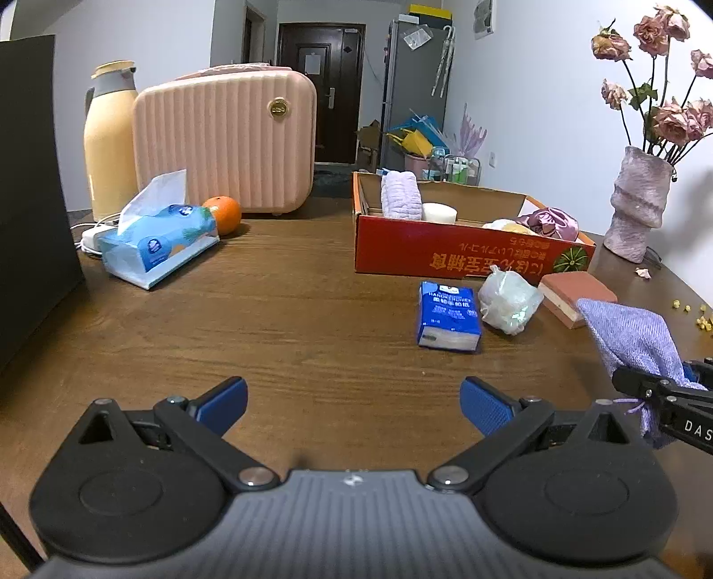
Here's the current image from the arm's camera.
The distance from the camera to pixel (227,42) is 2.134 m.
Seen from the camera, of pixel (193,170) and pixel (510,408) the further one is pixel (193,170).
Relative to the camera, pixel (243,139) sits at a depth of 0.434 m.
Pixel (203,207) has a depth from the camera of 0.390 m.
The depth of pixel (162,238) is 0.323 m.
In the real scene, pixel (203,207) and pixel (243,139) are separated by 0.129 m, point to point.
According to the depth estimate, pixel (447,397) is 0.234 m from the camera.
